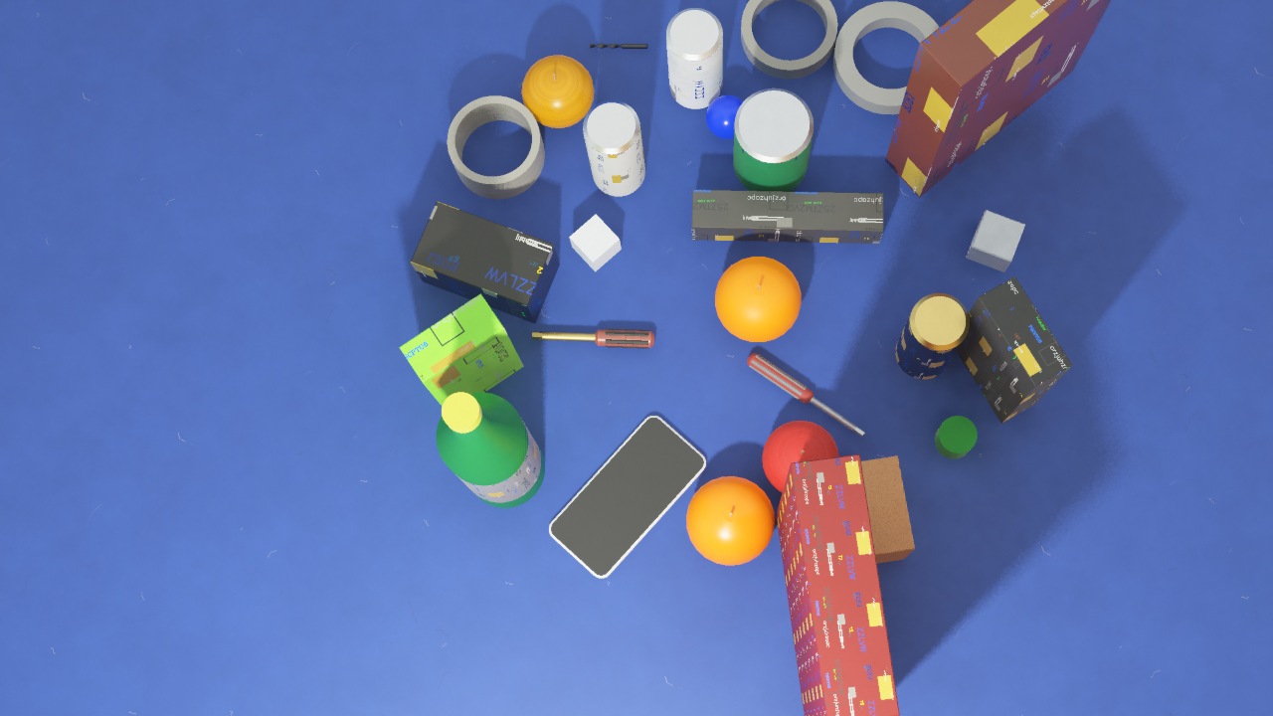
Need depth of the point at column 536, row 478 from the camera. In meters, please. A rough figure will do. Number only.
1.6
Distance of the cube @ column 595, row 243 from the lens, in meters? A rough figure will do. Number only.
1.6
In this picture, how far from the camera is the point at column 862, row 235, in meters? A rough figure will do. Number only.
1.6
The point at column 339, row 245 vs the point at column 810, row 524, which is nearer the lens?
point at column 810, row 524
How far is it from the cube @ column 595, row 243 over to the box @ column 462, row 352, in meters? A rough figure will do. Number only.
0.2
need distance the point at column 810, row 524 to the can @ column 932, row 335
In meters, please. A rough figure will do. Number only.
0.3
